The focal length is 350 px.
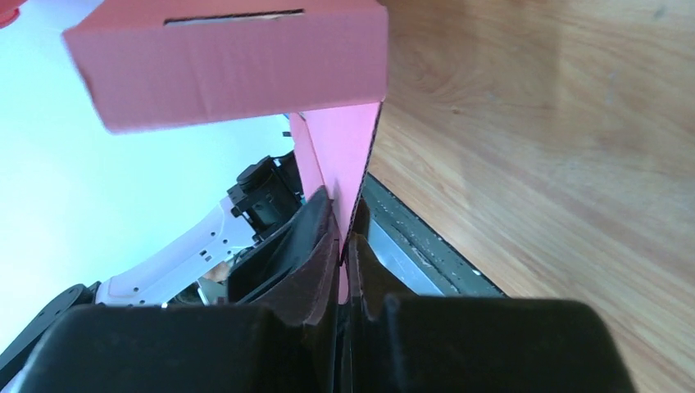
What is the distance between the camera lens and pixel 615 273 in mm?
130

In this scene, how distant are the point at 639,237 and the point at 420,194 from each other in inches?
6.61

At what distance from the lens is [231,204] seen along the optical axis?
460mm

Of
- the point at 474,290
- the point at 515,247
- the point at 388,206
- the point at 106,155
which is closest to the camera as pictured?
the point at 515,247

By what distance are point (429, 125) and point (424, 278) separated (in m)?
0.271

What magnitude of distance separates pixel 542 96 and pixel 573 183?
0.112ft

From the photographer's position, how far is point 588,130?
0.103 metres

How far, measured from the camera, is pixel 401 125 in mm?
227

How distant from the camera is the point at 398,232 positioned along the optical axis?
0.397 metres

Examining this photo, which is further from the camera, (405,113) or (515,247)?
(405,113)

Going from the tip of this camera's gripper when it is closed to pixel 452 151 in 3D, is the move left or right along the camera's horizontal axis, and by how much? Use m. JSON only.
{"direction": "right", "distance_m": 0.063}

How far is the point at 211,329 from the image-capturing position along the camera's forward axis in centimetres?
3.2

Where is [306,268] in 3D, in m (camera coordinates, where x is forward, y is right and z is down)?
(0.098, -0.010, 0.021)

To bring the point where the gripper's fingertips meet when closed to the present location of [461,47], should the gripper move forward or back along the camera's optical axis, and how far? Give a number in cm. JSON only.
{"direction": "back", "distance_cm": 1.8}

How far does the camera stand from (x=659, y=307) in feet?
0.396

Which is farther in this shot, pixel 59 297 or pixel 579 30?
pixel 59 297

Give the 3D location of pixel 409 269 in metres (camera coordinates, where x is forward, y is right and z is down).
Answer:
(0.478, 0.089, 0.102)

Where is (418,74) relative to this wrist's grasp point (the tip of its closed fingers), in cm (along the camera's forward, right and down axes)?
(2.0, 4.2, -7.6)

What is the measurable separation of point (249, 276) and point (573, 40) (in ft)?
0.583

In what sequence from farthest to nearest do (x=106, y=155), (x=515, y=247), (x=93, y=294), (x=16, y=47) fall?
1. (x=106, y=155)
2. (x=16, y=47)
3. (x=93, y=294)
4. (x=515, y=247)

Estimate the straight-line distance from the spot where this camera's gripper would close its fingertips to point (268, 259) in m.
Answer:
0.061

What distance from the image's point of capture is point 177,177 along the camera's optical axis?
29.29 inches

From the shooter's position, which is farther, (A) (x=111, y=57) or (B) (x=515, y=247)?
(B) (x=515, y=247)

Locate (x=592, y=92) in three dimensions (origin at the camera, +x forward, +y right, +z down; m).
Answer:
(0.095, 0.068, -0.028)

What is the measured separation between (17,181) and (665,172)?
2.812 ft

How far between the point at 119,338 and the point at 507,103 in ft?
0.435

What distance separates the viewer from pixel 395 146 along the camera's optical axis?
0.858 ft
